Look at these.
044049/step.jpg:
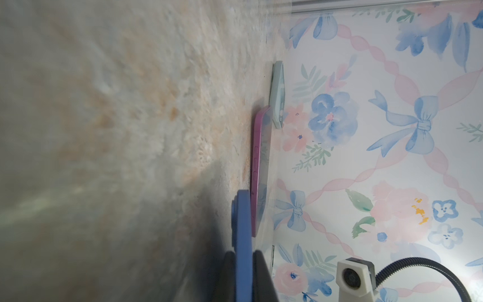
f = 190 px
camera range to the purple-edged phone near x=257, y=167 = 196 millimetres
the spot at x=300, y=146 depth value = 601 millimetres
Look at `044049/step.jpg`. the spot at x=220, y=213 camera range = 129 millimetres
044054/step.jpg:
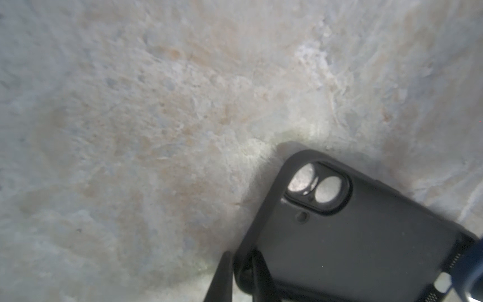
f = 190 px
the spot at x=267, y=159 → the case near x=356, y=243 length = 74 millimetres
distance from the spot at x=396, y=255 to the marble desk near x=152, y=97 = 163 millimetres
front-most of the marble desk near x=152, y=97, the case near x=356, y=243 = the marble desk
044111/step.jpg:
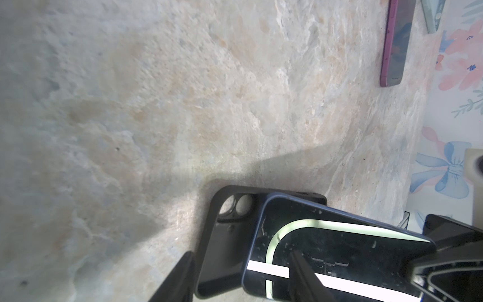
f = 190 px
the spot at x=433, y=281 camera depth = 141 millimetres
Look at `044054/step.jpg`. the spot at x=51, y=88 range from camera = 66 millimetres
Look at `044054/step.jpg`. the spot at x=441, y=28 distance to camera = 89 millimetres
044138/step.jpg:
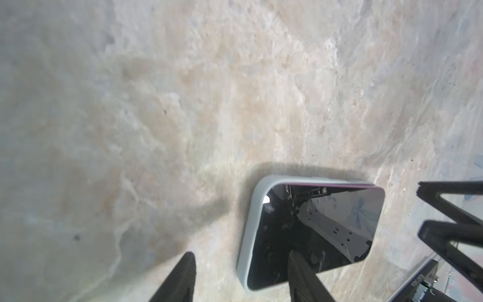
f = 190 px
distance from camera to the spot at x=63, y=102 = 69 millimetres
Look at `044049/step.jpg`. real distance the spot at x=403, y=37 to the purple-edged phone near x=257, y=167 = 562 millimetres
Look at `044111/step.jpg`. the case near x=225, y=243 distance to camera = 136 millimetres
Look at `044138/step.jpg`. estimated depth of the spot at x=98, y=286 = 85 millimetres
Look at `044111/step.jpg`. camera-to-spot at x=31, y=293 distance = 78 millimetres
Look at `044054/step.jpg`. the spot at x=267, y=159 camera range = 88 millimetres
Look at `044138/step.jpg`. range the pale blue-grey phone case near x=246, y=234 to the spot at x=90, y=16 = 123 millimetres
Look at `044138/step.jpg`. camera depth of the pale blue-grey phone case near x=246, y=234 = 120 millimetres
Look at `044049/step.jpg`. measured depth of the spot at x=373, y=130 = 533 millimetres
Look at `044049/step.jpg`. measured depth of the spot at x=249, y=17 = 150 millimetres
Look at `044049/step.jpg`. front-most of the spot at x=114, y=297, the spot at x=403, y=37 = the spot at x=114, y=297
